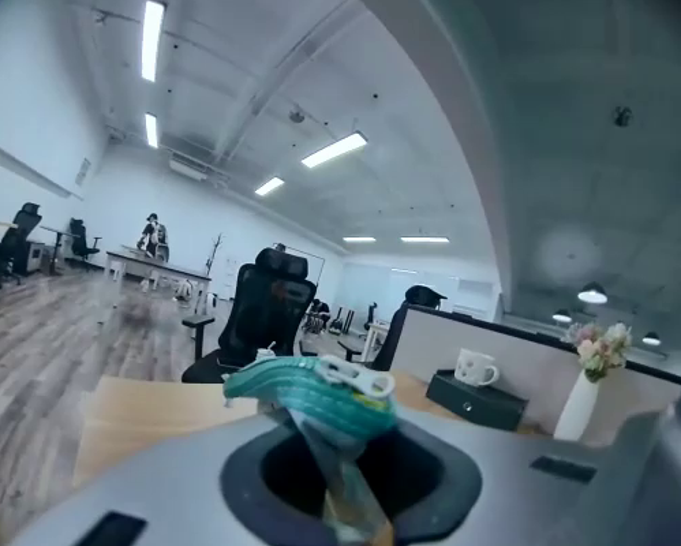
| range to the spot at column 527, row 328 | 453.5 cm |
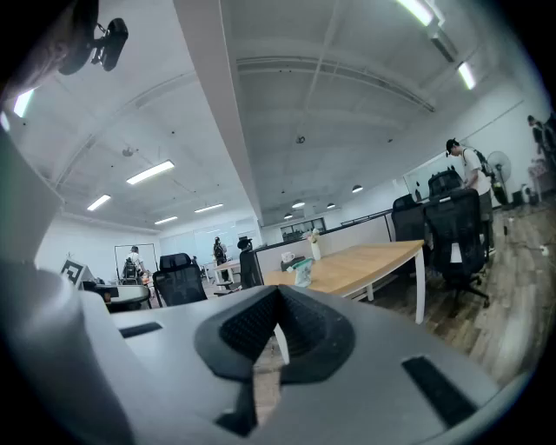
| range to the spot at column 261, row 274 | 128.2 cm |
